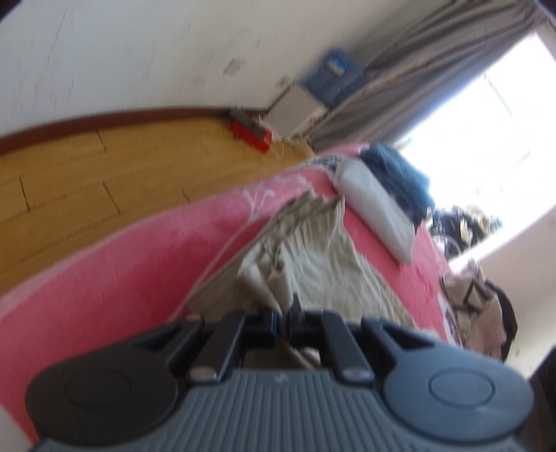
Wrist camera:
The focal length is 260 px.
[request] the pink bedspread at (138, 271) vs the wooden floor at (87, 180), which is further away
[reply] The wooden floor
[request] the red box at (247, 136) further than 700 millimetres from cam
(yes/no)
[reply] Yes
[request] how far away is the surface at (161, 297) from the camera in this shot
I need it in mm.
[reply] 164 millimetres
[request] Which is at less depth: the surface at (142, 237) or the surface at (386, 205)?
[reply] The surface at (142, 237)
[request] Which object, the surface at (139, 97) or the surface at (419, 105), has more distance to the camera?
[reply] The surface at (419, 105)
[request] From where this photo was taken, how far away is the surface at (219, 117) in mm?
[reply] 1282 millimetres
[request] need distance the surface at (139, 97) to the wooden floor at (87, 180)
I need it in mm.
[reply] 394 millimetres
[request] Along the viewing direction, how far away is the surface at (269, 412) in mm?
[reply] 50 millimetres
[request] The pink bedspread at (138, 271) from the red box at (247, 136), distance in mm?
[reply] 1284 millimetres
